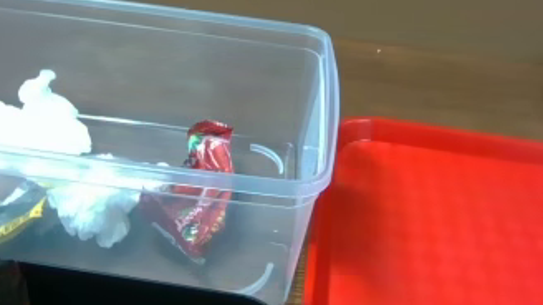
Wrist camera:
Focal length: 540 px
which one is more distant point (302, 93) or point (85, 173)
Answer:
Point (302, 93)
Tell me the distance between point (302, 93) and point (365, 22). I need it in mm.
Answer:
232 mm
Depth reading at point (283, 208)? I need it in mm.
Answer:
246 mm
How far from point (217, 297) is point (269, 186)? I need it in mm.
Answer:
62 mm
camera to point (217, 297) distance pls
I need it in mm.
Answer:
260 mm
Camera distance of point (116, 77)? I need it in mm.
Answer:
420 mm
